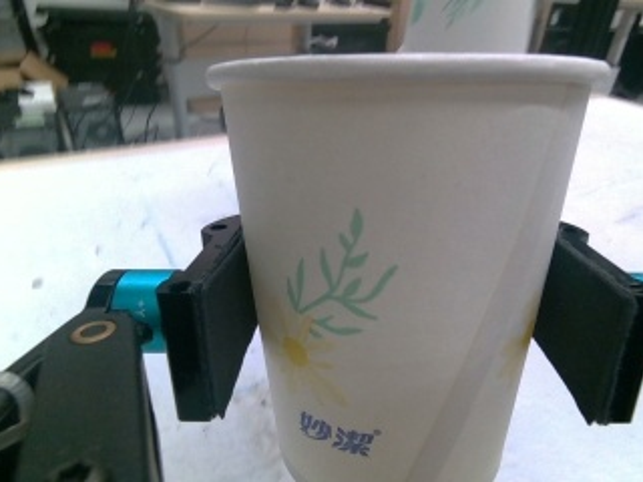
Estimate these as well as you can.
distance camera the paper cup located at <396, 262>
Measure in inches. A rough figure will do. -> 3 in
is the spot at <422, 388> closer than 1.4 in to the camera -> no
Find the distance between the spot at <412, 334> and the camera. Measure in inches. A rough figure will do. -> 3 in
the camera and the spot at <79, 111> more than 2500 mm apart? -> no
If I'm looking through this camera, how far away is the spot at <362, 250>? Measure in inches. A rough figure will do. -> 3 in
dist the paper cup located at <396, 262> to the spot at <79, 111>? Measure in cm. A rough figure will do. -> 161 cm
